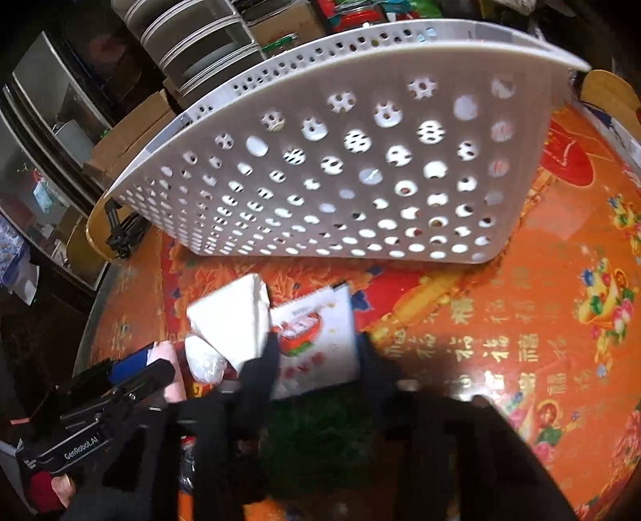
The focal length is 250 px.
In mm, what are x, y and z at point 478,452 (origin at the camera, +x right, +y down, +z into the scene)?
(46, 50, 45)

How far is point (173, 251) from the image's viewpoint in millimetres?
286

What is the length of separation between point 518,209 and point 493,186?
2.7cm

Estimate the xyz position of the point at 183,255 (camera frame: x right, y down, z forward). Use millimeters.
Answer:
(-163, -24, 268)

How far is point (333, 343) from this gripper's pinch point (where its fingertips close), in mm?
14

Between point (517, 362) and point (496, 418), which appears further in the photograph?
point (517, 362)

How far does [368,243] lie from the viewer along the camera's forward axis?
129 mm

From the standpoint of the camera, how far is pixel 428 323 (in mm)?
127

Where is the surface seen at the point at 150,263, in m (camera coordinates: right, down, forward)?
(-0.246, -0.018, 0.304)

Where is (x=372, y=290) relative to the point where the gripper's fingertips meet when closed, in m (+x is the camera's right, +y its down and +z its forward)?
(0.034, -0.027, 0.022)

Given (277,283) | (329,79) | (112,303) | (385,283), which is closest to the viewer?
(329,79)

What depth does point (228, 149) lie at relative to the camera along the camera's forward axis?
0.265ft

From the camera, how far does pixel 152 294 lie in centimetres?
25.9

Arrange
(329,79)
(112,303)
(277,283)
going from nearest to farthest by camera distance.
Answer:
1. (329,79)
2. (277,283)
3. (112,303)

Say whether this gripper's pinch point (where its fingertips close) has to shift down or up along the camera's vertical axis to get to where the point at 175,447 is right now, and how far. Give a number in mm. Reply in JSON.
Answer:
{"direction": "down", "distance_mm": 21}

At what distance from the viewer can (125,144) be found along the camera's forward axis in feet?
1.08

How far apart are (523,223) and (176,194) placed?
0.23 metres

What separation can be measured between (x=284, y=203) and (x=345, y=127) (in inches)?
2.01

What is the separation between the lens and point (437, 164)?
0.225ft

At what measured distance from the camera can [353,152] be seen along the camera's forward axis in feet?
0.24

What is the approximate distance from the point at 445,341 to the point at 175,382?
18.1 centimetres

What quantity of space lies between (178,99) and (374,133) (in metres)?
0.67

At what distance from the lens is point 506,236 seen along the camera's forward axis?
0.318 feet

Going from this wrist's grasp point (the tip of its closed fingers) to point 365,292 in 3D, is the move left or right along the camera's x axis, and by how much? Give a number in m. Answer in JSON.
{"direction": "right", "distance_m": 0.029}

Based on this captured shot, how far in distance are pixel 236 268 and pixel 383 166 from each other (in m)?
0.17

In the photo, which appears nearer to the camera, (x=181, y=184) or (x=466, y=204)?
(x=466, y=204)

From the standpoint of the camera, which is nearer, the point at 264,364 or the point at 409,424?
the point at 409,424
